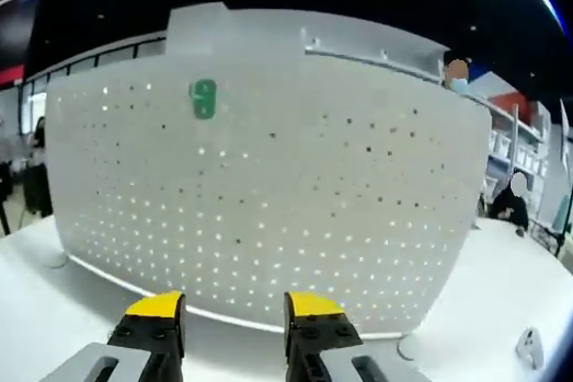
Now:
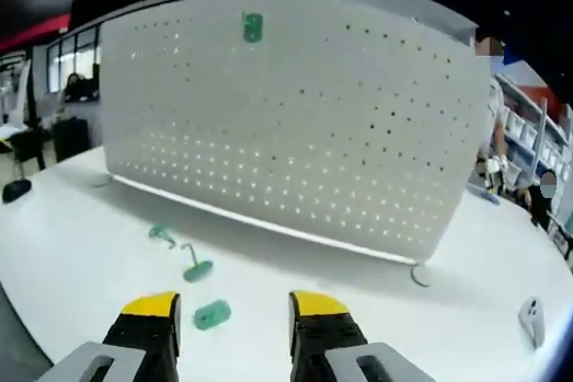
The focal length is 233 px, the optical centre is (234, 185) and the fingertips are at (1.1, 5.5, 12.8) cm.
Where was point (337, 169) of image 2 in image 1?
[316, 248]
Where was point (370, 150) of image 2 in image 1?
[355, 225]
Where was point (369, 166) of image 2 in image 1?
[354, 242]
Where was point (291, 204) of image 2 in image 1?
[262, 289]
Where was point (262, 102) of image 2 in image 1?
[221, 178]
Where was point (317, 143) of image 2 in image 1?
[289, 222]
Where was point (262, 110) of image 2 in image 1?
[222, 186]
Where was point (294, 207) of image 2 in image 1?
[265, 292]
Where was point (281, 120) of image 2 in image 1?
[244, 198]
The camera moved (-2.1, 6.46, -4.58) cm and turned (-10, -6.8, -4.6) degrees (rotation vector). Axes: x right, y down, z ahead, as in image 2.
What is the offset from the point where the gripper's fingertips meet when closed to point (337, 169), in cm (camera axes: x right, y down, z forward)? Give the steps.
Match in image 1: (316, 248)
Lens distortion: too large to triangulate
Depth ≈ 30.8 cm
Right of the camera ≈ 14.8 cm
Down from the camera ≈ -2.3 cm
From the fingertips = (right, down, depth) − fingertips = (14.8, -2.3, 30.8) − (1.1, 5.5, 12.8) = (13.7, -7.8, 18.0) cm
Would closing now pinch that exact spot? no
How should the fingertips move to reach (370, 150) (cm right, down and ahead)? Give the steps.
Match in image 1: (355, 225)
Lens distortion: too large to triangulate
Depth ≈ 27.8 cm
Right of the camera ≈ 18.8 cm
Down from the camera ≈ -4.8 cm
From the fingertips = (right, down, depth) − fingertips = (18.8, -4.8, 27.8) − (1.1, 5.5, 12.8) = (17.7, -10.3, 15.0) cm
Would closing now pinch that exact spot? no
